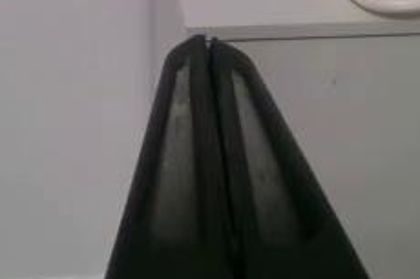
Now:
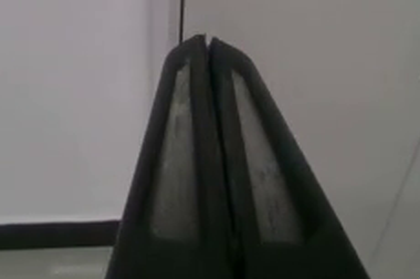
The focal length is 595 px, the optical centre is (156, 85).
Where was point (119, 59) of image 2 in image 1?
[117, 119]
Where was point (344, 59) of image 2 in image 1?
[394, 164]
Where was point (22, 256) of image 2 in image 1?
out of view
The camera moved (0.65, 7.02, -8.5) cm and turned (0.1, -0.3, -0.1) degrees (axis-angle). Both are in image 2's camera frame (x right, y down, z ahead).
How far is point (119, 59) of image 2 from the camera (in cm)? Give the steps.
Same point in image 1: (117, 119)
Lens distortion: small
Without the rotation = (117, 119) rotated by (-0.1, 0.3, 0.1) degrees = (120, 120)
Shift in y = 120 - 59 = 61 px
Pixels from centre = 120 - 85 = 35 px
Depth = (focal length × move down - pixels from centre × move ahead) / shift = (595 × 7.02 - 35 × (-8.5)) / 61 = (4176.9 - (-297.5)) / 61 = 4474.4 / 61 = 73.4 cm
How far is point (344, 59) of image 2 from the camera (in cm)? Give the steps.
Same point in image 1: (394, 164)
Lens distortion: small
Without the rotation = (394, 164) rotated by (-0.1, 0.3, 0.1) degrees = (398, 166)
Shift in y = 166 - 59 = 107 px
Pixels from centre = 166 - 85 = 81 px
Depth = (focal length × move down - pixels from centre × move ahead) / shift = (595 × 7.02 - 81 × (-8.5)) / 107 = (4176.9 - (-688.5)) / 107 = 4865.4 / 107 = 45.5 cm
